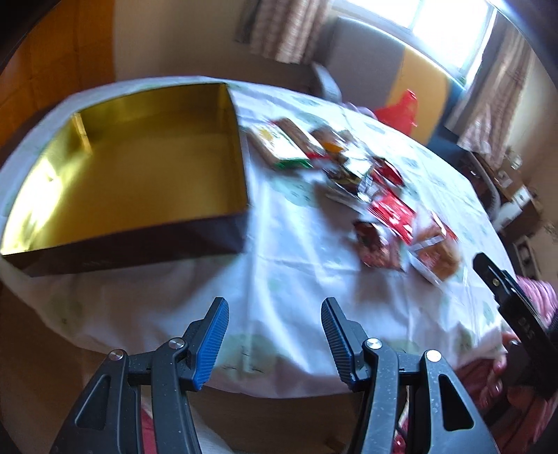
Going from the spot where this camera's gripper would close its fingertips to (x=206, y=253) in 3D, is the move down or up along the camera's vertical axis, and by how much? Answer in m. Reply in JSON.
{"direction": "up", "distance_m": 0.027}

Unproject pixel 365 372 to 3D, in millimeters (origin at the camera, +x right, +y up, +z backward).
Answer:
(34, -48, -64)

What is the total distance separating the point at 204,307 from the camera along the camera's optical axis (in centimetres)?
15.4

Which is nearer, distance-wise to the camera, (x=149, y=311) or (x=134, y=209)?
(x=149, y=311)

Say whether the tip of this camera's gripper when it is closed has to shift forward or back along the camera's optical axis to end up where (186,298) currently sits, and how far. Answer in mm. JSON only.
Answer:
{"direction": "forward", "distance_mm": 23}

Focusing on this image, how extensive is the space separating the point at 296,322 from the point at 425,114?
4.475 ft

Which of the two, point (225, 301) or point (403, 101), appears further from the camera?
point (403, 101)

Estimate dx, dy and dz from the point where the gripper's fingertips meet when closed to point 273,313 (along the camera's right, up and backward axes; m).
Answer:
(-0.001, -0.020, -0.033)

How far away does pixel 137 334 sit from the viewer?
13.2 centimetres

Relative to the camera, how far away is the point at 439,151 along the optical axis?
98.7 centimetres

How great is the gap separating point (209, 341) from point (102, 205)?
202 mm

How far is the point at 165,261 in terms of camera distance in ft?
0.53

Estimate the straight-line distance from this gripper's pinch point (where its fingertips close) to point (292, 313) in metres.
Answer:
0.04

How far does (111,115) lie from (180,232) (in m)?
0.31

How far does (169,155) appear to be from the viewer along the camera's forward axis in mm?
228

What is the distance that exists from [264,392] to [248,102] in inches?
17.04

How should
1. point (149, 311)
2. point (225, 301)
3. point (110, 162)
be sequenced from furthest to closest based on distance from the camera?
point (110, 162)
point (149, 311)
point (225, 301)

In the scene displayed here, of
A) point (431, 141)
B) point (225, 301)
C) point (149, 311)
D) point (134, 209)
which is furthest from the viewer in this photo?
point (431, 141)

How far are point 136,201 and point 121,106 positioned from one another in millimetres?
208

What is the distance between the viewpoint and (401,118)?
60.2 cm

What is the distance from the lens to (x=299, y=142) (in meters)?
0.27

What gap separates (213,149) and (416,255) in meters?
0.27

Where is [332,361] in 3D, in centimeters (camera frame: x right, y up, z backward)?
(4.9, -9.9, -15.6)

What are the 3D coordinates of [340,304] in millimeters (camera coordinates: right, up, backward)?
(59, -54, -180)

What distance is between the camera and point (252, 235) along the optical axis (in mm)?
193

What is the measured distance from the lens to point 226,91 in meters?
0.25

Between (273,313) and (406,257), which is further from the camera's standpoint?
(406,257)
